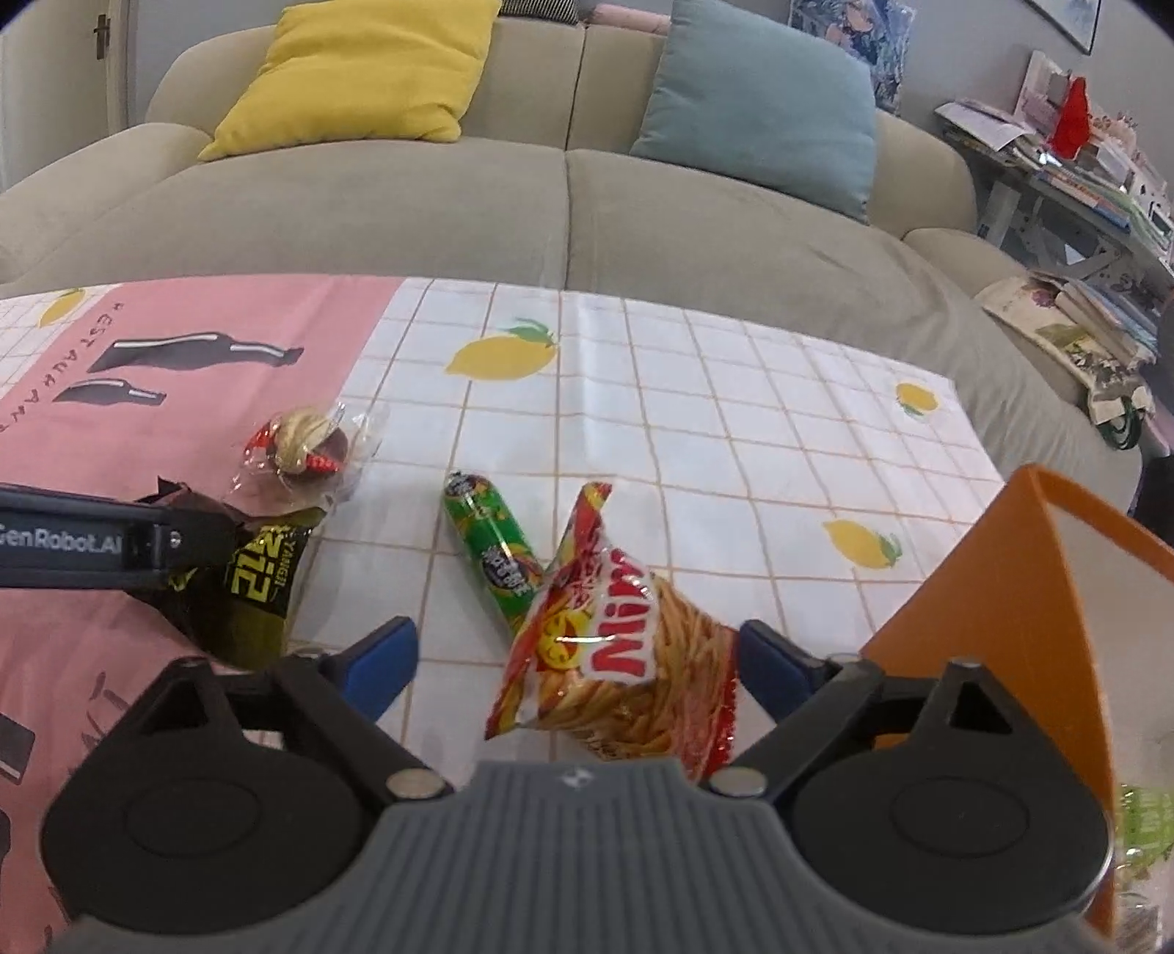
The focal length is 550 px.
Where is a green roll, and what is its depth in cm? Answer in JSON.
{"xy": [492, 551], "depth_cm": 19.8}
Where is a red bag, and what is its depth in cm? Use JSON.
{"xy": [624, 668], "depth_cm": 13.6}
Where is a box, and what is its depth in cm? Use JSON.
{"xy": [1013, 624], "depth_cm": 11.5}
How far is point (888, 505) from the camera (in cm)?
28.7
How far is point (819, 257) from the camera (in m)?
0.559
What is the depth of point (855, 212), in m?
0.805
